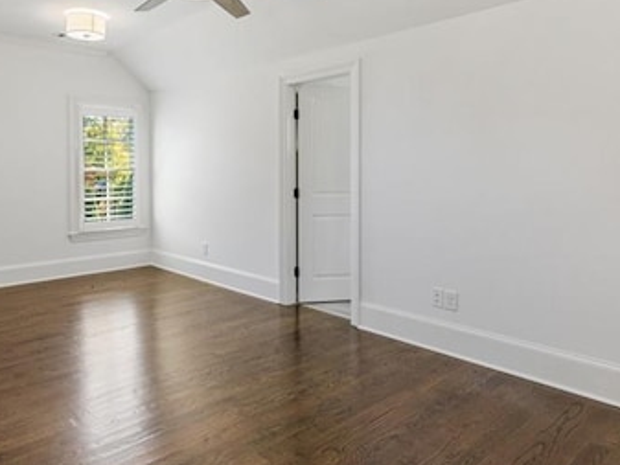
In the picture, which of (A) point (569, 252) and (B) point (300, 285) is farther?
(B) point (300, 285)

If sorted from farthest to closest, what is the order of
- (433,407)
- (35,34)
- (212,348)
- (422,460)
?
(35,34)
(212,348)
(433,407)
(422,460)

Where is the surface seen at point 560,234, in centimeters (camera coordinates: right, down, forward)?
(144, -2, 306)

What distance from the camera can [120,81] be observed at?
5.49 metres

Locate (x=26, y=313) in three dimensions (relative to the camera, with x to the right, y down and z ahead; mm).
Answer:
(-2525, 712, 3932)

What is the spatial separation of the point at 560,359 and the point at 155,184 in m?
4.67

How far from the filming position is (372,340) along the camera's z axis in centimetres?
376

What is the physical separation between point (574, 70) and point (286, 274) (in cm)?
280

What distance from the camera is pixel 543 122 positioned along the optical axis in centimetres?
302

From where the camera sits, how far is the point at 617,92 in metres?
2.77

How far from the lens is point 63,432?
2261mm

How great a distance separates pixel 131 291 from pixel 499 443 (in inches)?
142

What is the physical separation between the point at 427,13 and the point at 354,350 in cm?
242

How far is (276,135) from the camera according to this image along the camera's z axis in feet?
14.5

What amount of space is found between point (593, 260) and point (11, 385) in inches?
136

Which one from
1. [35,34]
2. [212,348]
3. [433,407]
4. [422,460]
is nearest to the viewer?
[422,460]

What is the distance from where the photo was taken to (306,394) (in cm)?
284

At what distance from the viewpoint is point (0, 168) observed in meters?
4.62

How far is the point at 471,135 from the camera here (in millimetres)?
3311

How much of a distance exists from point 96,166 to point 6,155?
1061 mm

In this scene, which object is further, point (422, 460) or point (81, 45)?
point (81, 45)

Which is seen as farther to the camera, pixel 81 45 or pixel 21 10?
pixel 81 45

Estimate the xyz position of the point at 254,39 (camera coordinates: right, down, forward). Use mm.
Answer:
(-525, -1789, 4098)
